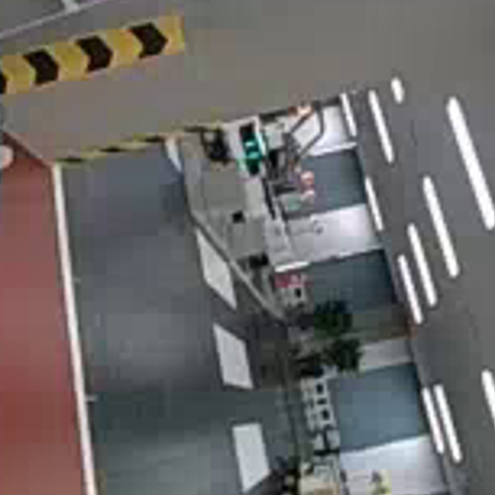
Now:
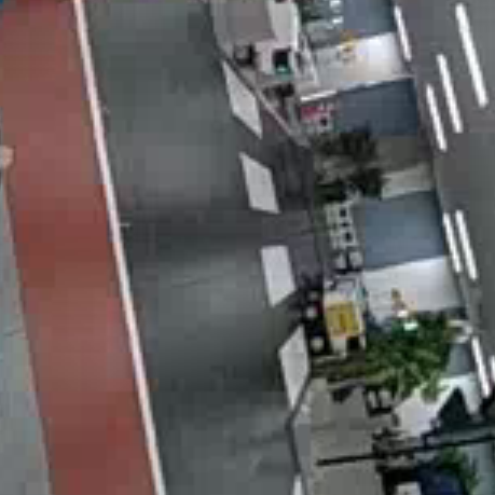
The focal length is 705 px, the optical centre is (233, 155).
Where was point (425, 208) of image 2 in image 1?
[404, 383]
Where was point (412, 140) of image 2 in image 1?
[387, 311]
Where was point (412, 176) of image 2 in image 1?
[389, 348]
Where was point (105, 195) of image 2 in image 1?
[73, 367]
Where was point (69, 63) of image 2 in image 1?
[45, 231]
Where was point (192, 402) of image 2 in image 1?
out of view
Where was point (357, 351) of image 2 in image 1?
out of view
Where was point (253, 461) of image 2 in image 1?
out of view
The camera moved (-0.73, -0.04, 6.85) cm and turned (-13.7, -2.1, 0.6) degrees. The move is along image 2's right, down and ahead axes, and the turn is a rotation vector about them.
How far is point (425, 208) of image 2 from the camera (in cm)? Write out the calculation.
In image 1: (404, 383)
Lens distortion: small
Without the rotation = (404, 383) rotated by (13.7, 2.1, -0.6) degrees = (425, 206)
Parallax in y = 206 − 208 = -2 px, too small to triangulate
Estimated depth ≈ 1221.0 cm
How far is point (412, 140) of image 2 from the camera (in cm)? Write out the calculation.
In image 1: (387, 311)
Lens distortion: small
Without the rotation = (387, 311) rotated by (13.7, 2.1, -0.6) degrees = (411, 139)
Parallax in x = 411 − 412 = -1 px, too small to triangulate
Estimated depth ≈ 1204.4 cm
